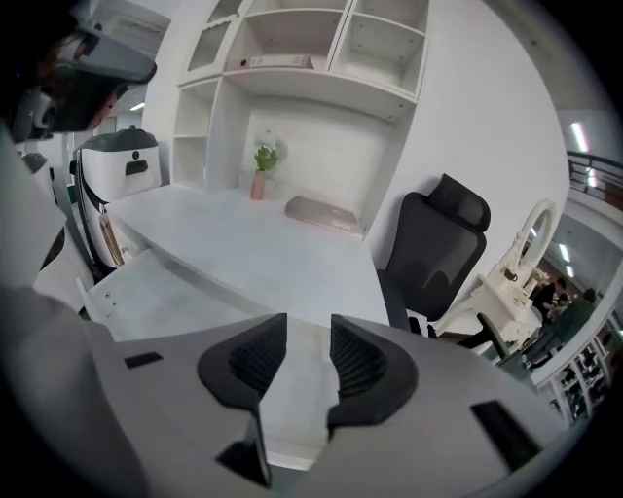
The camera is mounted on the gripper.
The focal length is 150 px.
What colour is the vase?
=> The vase is pink.
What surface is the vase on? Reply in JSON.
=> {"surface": "white desk"}
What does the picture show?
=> A fisheye view over a gripper's black fingers shows a white desk with an open drawer, shelves above it, and a black office chair to the right.
I'd like to know how much farther pixel x=331, y=166 is than the pinkish flat book seen at x=321, y=213 from where the camera is. Measure in inches. Number only.
=> 4.1
